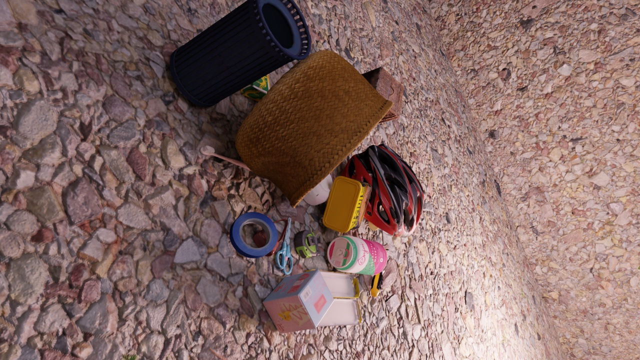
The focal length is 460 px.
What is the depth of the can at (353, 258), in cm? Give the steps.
Edge pixels: (326, 251), (387, 258)
True size across the view ≈ 15.3 cm
Apparent size = √((387 − 326)² + (258 − 251)²) = 61 px
Distance = focal length × true size / apparent size = 460 × 15.3 / 61 = 115.4 cm
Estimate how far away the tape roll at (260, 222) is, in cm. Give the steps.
Edge pixels: (229, 235), (277, 235)
True size across the view ≈ 9.4 cm
Apparent size = 277 − 229 = 48 px
Distance = focal length × true size / apparent size = 460 × 9.4 / 48 = 90.1 cm
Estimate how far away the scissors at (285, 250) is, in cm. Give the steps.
Edge pixels: (287, 218), (289, 274)
True size across the view ≈ 12.4 cm
Apparent size = √((289 − 287)² + (274 − 218)²) = 56 px
Distance = focal length × true size / apparent size = 460 × 12.4 / 56 = 101.9 cm
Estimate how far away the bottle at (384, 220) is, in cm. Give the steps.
Edge pixels: (365, 209), (402, 228)
True size across the view ≈ 12.2 cm
Apparent size = √((402 − 365)² + (228 − 209)²) = 42 px
Distance = focal length × true size / apparent size = 460 × 12.2 / 42 = 133.6 cm
